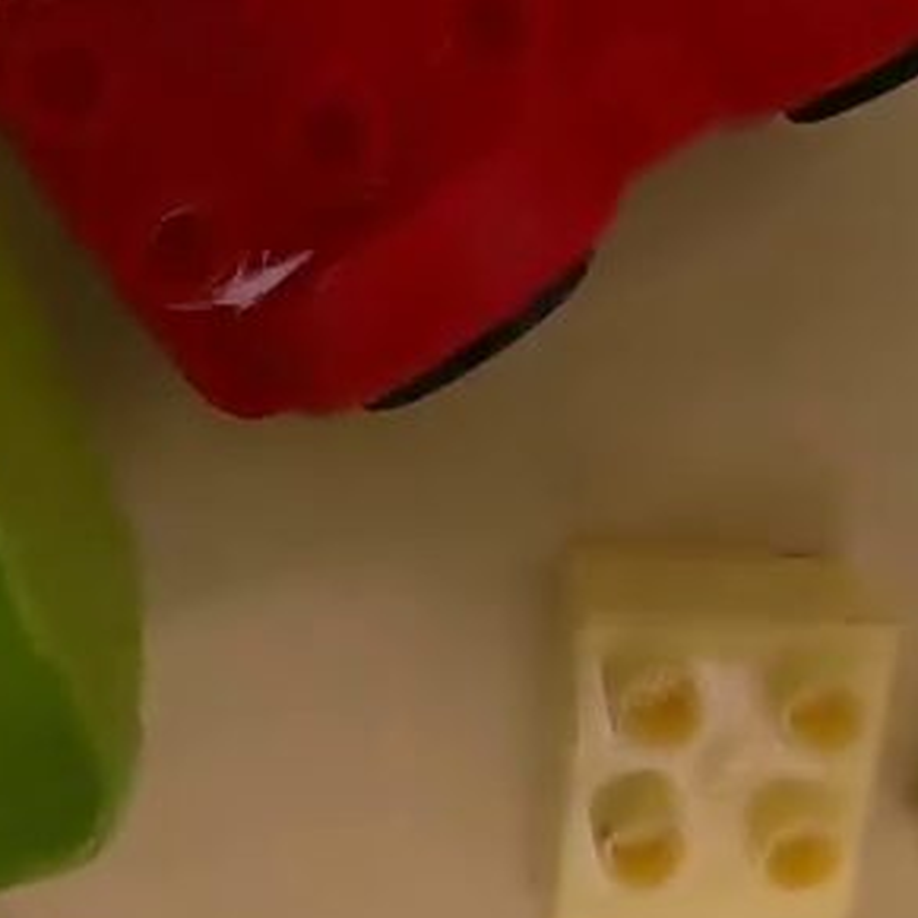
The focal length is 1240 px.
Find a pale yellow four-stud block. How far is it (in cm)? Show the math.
Location: (729, 754)
Edge pixels: (563, 740), (880, 755)
Apparent span = sqrt((880 - 563)^2 + (755 - 740)^2) = 317 px
True span ≈ 3.3 cm
Distance = focal length * true span / apparent span = 1240 * 3.3 / 317 = 12.9 cm
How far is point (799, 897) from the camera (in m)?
0.130
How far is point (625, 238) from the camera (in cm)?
13.1
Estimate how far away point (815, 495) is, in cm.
14.0
